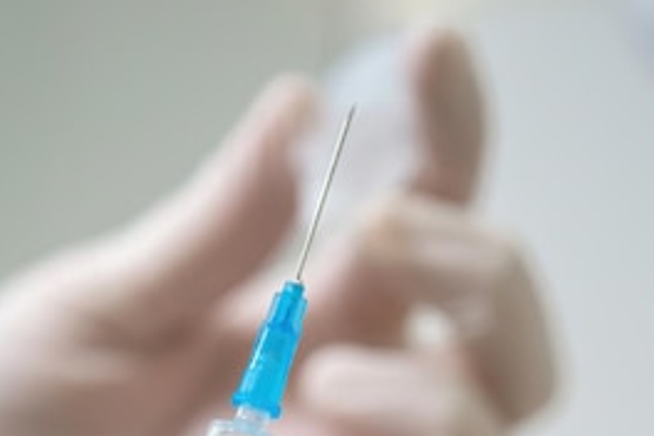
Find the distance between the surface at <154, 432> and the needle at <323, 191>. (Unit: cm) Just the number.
15.0

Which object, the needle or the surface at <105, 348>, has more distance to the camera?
surface at <105, 348>

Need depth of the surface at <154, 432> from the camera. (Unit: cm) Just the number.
44.6

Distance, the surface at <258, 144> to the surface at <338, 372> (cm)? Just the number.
4.5

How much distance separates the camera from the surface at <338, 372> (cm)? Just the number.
39.9

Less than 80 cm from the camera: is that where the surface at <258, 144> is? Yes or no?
Yes.

